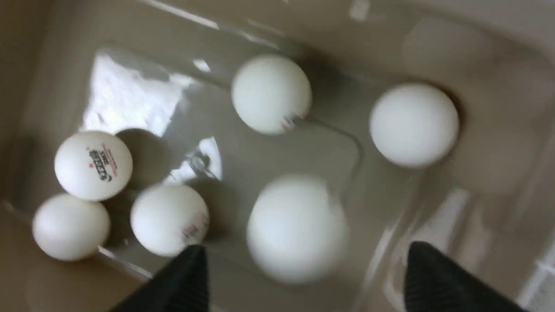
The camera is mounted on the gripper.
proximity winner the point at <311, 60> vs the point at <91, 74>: the point at <311, 60>
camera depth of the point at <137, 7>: 267 mm
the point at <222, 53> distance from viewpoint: 252 mm
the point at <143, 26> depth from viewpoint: 267 mm
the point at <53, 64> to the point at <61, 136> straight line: 45 mm
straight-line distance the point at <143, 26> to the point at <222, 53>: 56 mm
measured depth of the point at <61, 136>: 277 mm
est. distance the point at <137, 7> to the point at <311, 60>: 116 mm
